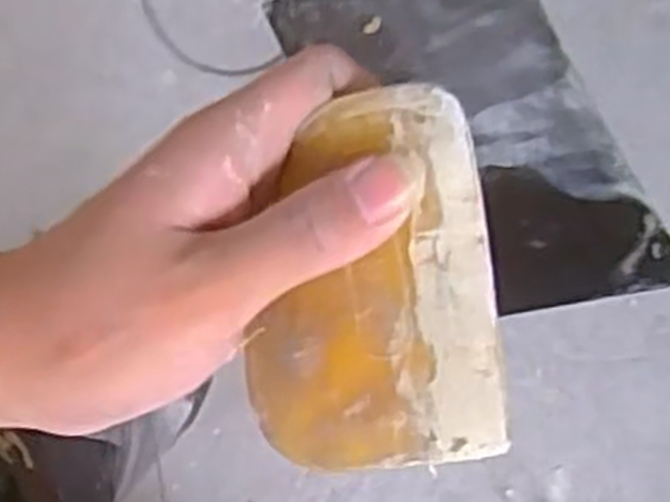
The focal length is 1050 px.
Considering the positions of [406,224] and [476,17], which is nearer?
[406,224]

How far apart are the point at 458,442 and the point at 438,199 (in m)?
0.063

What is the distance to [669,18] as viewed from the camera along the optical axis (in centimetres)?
144.6

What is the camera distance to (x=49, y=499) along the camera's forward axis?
518 millimetres

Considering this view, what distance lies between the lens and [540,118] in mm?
301

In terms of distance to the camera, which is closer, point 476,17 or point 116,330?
point 116,330

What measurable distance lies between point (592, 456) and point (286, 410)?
110.1 cm

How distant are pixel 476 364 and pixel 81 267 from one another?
0.104 meters

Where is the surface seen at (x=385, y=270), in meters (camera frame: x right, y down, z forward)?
(0.013, 0.005, 0.279)

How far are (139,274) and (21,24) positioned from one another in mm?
1331

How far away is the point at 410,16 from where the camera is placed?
31.5 cm

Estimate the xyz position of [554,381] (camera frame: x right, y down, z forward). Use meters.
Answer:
(0.278, 0.165, 1.332)

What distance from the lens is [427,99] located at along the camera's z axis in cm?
27.8

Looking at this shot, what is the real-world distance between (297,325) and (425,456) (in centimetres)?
4.8

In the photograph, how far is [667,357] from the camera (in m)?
1.326

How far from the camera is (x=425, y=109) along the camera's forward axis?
0.278 m

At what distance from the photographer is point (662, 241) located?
291 millimetres

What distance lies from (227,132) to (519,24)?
0.313 feet

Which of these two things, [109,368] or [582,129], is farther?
[582,129]

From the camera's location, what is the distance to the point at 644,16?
1.444 metres

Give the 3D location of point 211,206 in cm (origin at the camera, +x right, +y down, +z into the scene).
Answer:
(-3.2, -1.2, 27.4)
